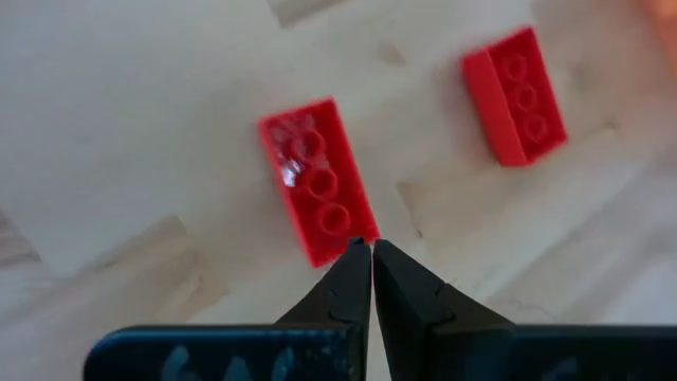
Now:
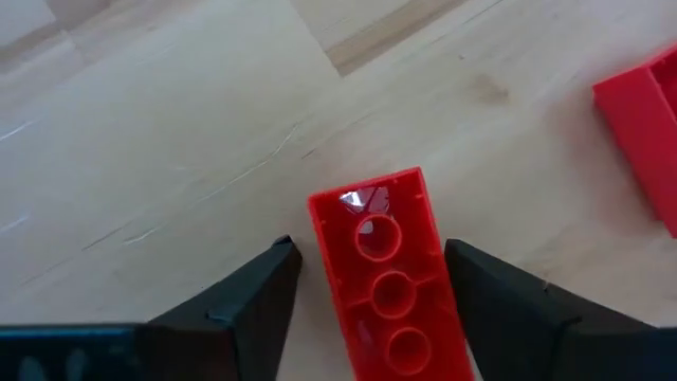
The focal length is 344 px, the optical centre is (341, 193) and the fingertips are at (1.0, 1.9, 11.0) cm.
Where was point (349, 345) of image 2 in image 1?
[295, 217]
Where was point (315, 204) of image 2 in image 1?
[264, 124]
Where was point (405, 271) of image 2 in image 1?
[330, 168]
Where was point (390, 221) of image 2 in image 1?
[317, 134]
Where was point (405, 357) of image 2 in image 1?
[333, 223]
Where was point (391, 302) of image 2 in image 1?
[322, 189]
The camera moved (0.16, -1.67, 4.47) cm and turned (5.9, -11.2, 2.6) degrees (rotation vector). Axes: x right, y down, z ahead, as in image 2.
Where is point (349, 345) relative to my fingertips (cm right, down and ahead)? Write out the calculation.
Same point in image 1: (295, 217)
Lens distortion: small
With the camera's turn undone = (295, 217) rotated by (-5.9, 11.2, -2.6) degrees = (364, 253)
Parallax in y = 253 - 345 = -92 px
Pixels from centre = 253 - 193 = 60 px
Depth = (focal length * move down - pixels from centre * move ahead) / parallax = (344 * (-1.67) - 60 * 4.47) / (-92) = (-574.48 - 268.2) / (-92) = -842.68 / (-92) = 9.2 cm
Right of the camera = (x - centre x) * depth / focal length = (349 - 341) * 9.2 / 344 = 0.2 cm
Down from the camera = (y - centre y) * depth / focal length = (345 - 193) * 9.2 / 344 = 4.1 cm
Offset = (right, down, depth) - fingertips = (0.2, 4.1, 9.2) - (1.0, 1.9, 11.0) = (-0.8, 2.2, -1.8) cm
Between the fingers? maybe
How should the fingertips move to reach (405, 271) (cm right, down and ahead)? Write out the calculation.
Same point in image 1: (330, 168)
Lens distortion: small
With the camera's turn undone = (330, 168) rotated by (-5.9, 11.2, -2.6) degrees = (397, 202)
Parallax in y = 202 - 271 = -69 px
Pixels from centre = 202 - 193 = 9 px
Depth = (focal length * move down - pixels from centre * move ahead) / parallax = (344 * (-1.67) - 9 * 4.47) / (-69) = (-574.48 - 40.23) / (-69) = -614.71 / (-69) = 8.9 cm
Right of the camera = (x - centre x) * depth / focal length = (405 - 341) * 8.9 / 344 = 1.7 cm
Down from the camera = (y - centre y) * depth / focal length = (271 - 193) * 8.9 / 344 = 2.0 cm
Offset = (right, down, depth) - fingertips = (1.7, 2.0, 8.9) - (1.0, 1.9, 11.0) = (0.7, 0.1, -2.1) cm
Between the fingers? yes
